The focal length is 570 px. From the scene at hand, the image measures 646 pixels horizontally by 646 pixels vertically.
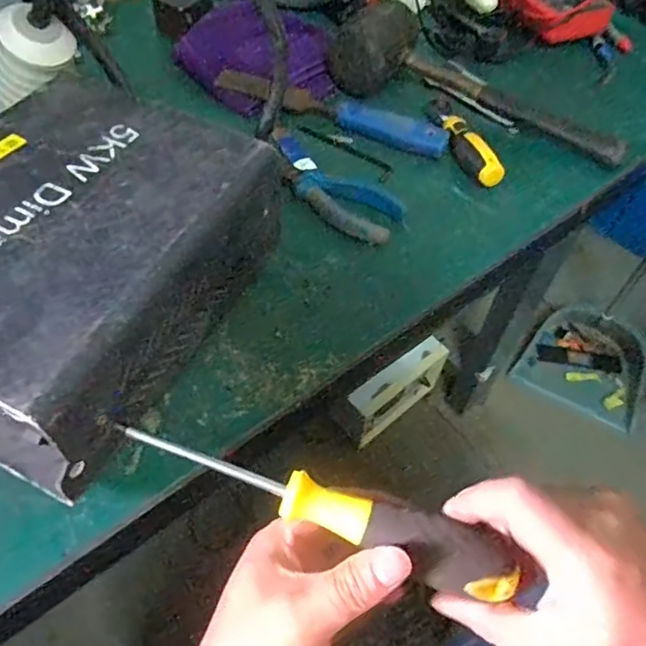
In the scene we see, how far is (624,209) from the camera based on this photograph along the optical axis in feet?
4.999

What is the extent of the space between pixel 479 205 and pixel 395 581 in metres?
0.346

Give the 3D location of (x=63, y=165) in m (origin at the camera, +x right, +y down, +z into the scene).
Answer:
(-0.155, -0.094, 0.341)

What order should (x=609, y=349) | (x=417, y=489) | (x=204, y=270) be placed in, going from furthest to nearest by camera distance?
(x=609, y=349), (x=417, y=489), (x=204, y=270)

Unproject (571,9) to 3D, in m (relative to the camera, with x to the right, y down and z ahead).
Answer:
(0.275, -0.347, 0.631)

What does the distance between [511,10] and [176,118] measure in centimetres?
48.4

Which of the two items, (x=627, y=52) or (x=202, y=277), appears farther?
(x=627, y=52)

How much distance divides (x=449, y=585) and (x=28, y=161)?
32.8 cm

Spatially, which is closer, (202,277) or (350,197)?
(202,277)

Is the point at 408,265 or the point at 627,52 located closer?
the point at 408,265

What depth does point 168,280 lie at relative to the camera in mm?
307

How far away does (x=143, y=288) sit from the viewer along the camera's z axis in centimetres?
29.4

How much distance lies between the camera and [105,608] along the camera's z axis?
1004mm

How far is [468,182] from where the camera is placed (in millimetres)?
508

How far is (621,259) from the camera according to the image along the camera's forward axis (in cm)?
162.9

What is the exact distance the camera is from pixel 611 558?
22.3 cm

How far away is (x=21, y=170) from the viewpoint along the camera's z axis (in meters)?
0.336

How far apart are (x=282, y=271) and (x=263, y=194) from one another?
0.075 metres

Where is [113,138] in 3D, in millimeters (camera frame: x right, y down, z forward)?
(-131, -115, 356)

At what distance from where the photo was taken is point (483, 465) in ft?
4.328

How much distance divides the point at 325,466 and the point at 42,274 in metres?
0.999

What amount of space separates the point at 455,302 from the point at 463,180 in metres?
0.130

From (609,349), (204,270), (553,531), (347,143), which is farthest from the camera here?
(609,349)
